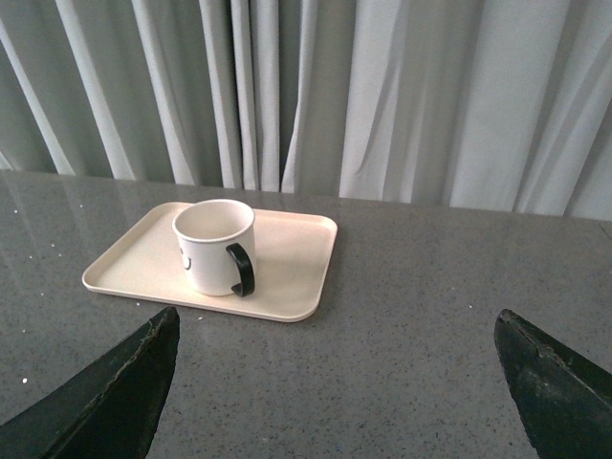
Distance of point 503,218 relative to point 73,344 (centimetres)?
They're about 62.8 cm apart.

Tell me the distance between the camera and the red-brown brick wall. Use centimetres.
I can't see the red-brown brick wall here.

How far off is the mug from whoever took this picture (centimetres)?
Depth: 40.6 cm.

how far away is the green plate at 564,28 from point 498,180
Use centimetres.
I can't tell, because I don't see any green plate.

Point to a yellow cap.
I can't answer that: there isn't a yellow cap in the photo.

